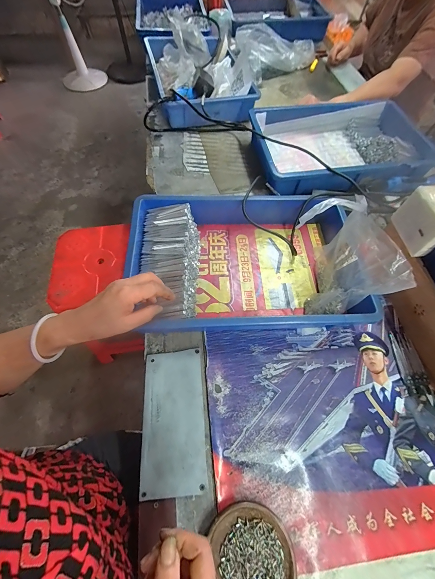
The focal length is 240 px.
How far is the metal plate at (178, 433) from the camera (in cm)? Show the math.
Opposite edges: (174, 352), (174, 498)
Physical size ~ 23.2 cm
Apparent size = 498 - 352 = 146 px
Distance = focal length * physical size / apparent size = 240 * 23.2 / 146 = 38.1 cm
